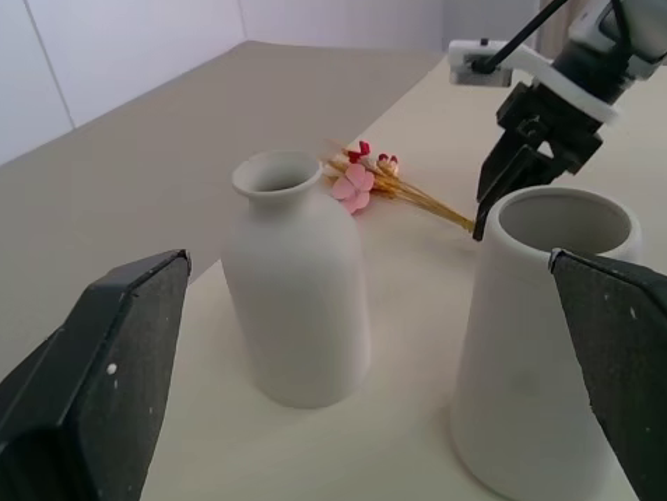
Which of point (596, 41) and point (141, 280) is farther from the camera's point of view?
point (596, 41)

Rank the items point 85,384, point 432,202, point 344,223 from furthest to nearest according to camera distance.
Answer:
point 432,202 → point 344,223 → point 85,384

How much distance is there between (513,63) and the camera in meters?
0.357

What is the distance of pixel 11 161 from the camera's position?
0.657 meters

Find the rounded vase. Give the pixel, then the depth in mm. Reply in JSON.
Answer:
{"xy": [295, 291], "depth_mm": 274}

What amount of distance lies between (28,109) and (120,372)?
2.347 feet

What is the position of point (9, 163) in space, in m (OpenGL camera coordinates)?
(-0.398, 0.107, -0.653)

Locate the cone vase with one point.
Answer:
[546, 349]

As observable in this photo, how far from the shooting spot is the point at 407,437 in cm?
30.0

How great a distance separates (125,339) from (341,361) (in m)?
0.245

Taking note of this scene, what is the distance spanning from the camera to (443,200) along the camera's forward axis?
1.579 feet

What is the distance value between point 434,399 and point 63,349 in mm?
278

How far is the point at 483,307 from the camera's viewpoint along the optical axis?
0.229m

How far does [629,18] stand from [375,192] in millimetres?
237

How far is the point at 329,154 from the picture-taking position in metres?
0.577

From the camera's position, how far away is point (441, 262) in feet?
1.366

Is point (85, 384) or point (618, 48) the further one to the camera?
point (618, 48)

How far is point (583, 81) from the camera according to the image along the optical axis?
0.346 m

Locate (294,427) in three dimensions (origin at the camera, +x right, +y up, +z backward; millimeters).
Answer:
(-22, -100, -311)
